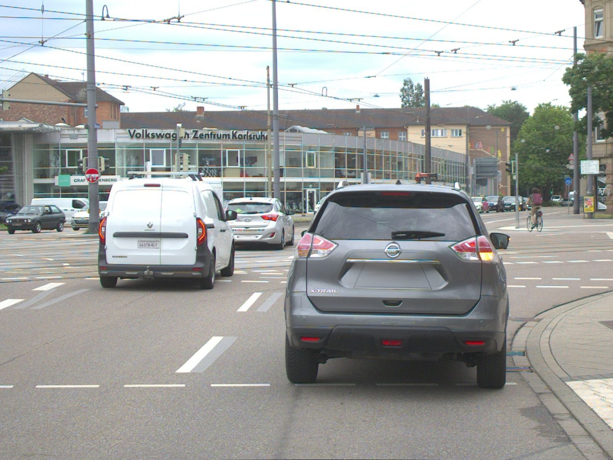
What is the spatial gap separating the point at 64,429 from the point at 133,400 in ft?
4.63

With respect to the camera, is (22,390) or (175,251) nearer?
(22,390)

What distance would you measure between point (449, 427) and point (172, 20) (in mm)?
22913

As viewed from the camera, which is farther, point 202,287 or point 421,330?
point 202,287

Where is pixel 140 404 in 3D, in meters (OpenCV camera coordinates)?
(-1.26, 1.32, 9.99)

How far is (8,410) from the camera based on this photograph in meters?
9.73

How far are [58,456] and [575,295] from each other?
45.8 ft

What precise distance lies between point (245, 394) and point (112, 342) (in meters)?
4.00

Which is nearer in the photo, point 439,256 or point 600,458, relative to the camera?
point 600,458

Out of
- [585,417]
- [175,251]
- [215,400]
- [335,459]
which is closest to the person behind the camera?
[335,459]

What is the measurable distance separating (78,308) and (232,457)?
34.2ft

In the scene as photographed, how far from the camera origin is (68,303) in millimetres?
18649

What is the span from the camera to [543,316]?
57.9 ft

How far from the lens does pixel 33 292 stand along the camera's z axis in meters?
20.3

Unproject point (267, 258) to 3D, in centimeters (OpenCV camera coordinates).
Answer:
(-90, 65, 2995)

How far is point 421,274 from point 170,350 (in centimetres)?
450

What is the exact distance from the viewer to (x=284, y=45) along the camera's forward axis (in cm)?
7607

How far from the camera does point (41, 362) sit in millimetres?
12536

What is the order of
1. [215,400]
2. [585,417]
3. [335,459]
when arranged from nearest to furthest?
[335,459]
[585,417]
[215,400]

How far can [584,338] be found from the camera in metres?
14.8

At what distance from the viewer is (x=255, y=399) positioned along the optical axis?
10266 millimetres

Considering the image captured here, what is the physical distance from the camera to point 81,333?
49.7 ft

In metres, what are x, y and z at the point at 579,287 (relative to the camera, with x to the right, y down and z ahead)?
(4.62, 0.96, 22.16)
